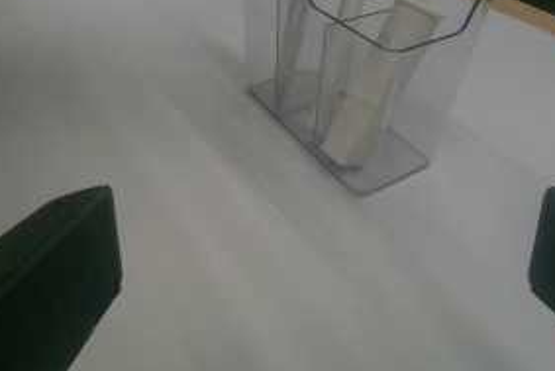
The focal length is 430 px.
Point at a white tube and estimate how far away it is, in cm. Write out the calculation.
Pixel: (410, 24)
Opposite edges: (338, 163), (419, 4)
Apparent size = √((419 - 338)² + (163 - 4)²) = 178 px
Real size ≈ 9.1 cm
Depth = focal length · real size / apparent size = 430 · 9.1 / 178 = 22.0 cm
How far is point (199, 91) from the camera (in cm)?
30.1
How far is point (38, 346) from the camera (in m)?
0.061
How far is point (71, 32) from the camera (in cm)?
35.8
